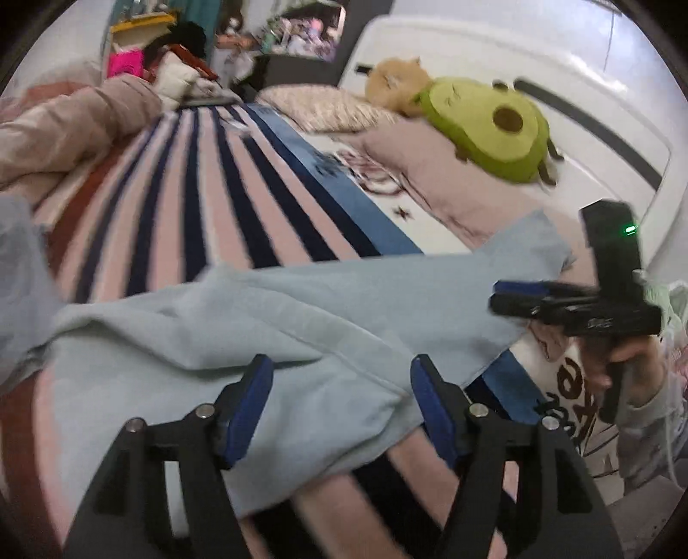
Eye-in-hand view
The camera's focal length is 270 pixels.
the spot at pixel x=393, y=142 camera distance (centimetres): 53.4
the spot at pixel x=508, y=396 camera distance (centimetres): 21.1
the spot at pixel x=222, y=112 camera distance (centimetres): 73.7
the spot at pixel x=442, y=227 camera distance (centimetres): 41.1
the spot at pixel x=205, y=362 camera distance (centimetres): 15.2
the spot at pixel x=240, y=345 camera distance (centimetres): 15.9
